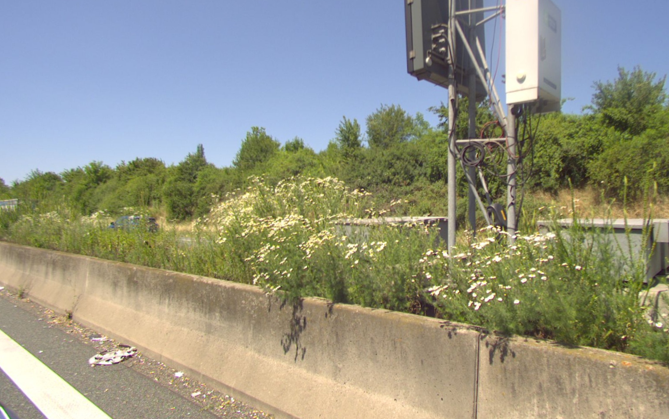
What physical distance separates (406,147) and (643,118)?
16327 mm

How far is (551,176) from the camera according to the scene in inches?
997

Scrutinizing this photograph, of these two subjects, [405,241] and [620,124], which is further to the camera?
[620,124]

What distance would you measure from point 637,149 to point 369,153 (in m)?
20.3

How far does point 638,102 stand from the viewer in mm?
23593

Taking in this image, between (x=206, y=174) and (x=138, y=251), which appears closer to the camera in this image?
(x=138, y=251)

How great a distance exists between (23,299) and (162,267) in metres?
3.49

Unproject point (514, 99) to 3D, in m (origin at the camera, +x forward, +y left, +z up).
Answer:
(3.05, -1.29, 0.76)

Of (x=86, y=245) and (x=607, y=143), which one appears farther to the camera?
(x=607, y=143)

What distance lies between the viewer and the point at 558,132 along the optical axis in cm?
2551

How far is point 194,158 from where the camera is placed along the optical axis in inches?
2277

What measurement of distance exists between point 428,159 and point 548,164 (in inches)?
379

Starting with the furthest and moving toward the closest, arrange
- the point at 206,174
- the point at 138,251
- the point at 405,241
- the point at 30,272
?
the point at 206,174, the point at 30,272, the point at 138,251, the point at 405,241

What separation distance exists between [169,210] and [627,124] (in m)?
44.5

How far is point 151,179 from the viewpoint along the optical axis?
2433 inches

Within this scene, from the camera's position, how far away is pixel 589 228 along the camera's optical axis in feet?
7.33

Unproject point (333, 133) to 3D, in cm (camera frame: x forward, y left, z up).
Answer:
(4091, 2, 689)

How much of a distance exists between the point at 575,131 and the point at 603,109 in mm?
2674

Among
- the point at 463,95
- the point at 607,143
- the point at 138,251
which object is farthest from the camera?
the point at 607,143

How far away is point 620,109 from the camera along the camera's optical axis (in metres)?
23.3

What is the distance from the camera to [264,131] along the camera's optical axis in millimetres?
67836

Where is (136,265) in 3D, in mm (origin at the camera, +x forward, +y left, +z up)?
(6007, 2639, -723)

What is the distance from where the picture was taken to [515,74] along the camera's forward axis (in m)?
3.00
